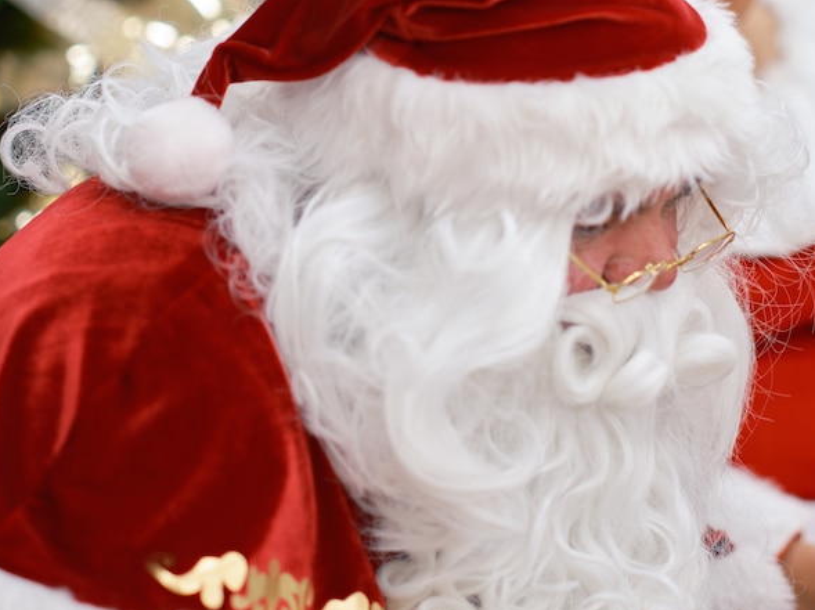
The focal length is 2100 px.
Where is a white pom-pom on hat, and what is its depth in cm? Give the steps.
Pixel: (179, 151)
Endpoints: (136, 191), (220, 112)
Size in pixels = √((220 - 136)² + (191 - 112)²) = 115 px
Real size ≈ 5.9 cm
Depth = focal length × real size / size in pixels = 2100 × 5.9 / 115 = 107.7 cm
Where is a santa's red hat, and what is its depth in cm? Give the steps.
Pixel: (489, 46)
Endpoints: (152, 112), (746, 46)
Size in pixels = √((746 - 152)² + (112 - 46)²) = 598 px
Real size ≈ 30.9 cm
Depth = focal length × real size / size in pixels = 2100 × 30.9 / 598 = 108.5 cm
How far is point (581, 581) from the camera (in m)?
1.144
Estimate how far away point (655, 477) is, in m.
1.186
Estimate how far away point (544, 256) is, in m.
1.097
